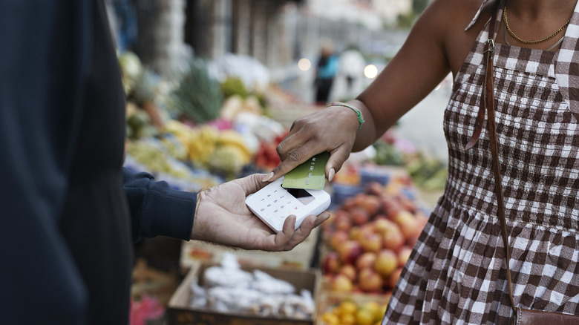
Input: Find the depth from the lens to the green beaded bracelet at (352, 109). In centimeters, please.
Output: The camera sees the green beaded bracelet at (352, 109) at a depth of 104.6 centimeters.
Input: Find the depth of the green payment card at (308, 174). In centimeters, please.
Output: The camera sees the green payment card at (308, 174) at a depth of 99.1 centimeters.
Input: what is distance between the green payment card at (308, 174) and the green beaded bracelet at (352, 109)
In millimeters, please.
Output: Between the green payment card at (308, 174) and the green beaded bracelet at (352, 109), the distance is 125 millimeters.
